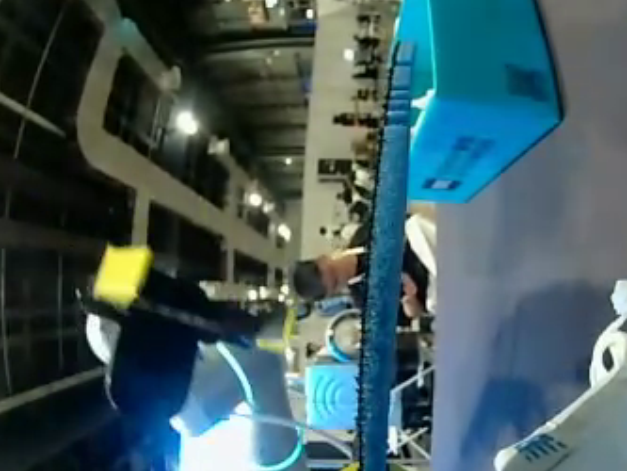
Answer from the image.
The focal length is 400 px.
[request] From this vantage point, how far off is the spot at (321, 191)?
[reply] 24.6 feet.
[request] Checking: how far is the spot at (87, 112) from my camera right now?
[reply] 17.3 feet.
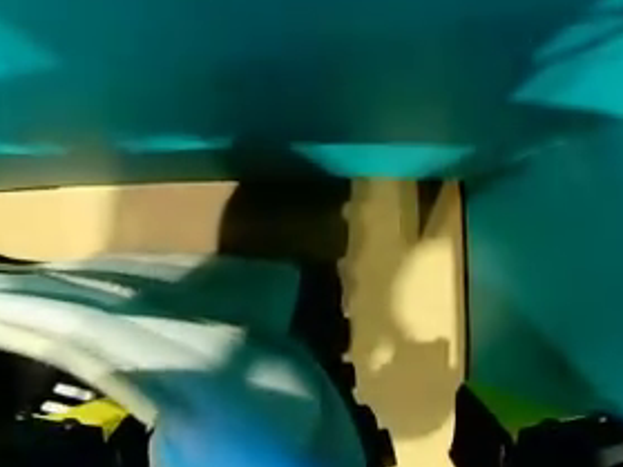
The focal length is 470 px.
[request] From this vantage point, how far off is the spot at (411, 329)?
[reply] 0.5 feet.
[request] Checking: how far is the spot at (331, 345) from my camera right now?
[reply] 0.5 feet.
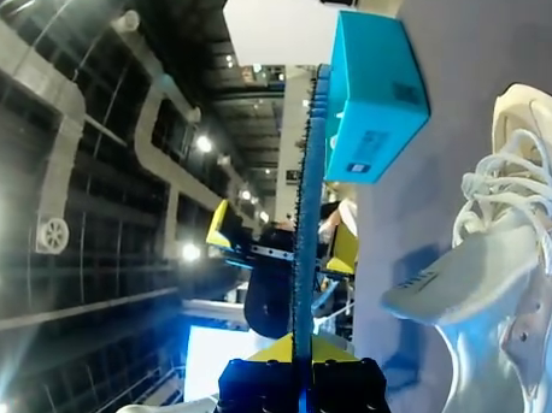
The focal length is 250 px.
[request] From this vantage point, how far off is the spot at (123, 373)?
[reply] 14.3 feet.
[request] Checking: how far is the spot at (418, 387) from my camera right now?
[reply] 0.9 feet.
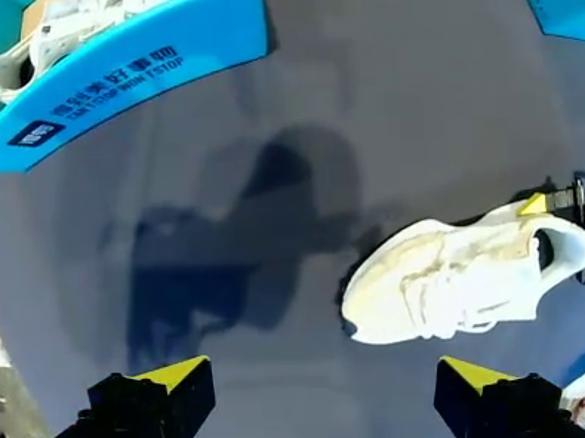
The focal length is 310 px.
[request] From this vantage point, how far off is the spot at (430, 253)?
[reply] 0.9 feet.
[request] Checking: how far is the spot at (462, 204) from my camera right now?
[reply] 1.1 feet.
